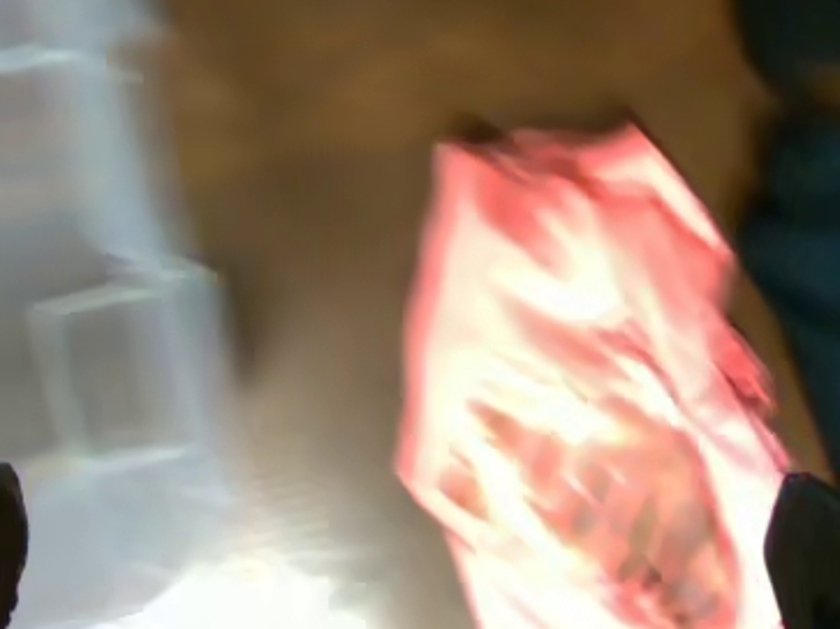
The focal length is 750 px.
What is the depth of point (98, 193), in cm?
31.4
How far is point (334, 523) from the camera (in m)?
0.319
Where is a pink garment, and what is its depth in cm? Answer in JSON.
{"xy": [591, 454], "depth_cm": 28.7}
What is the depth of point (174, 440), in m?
0.316
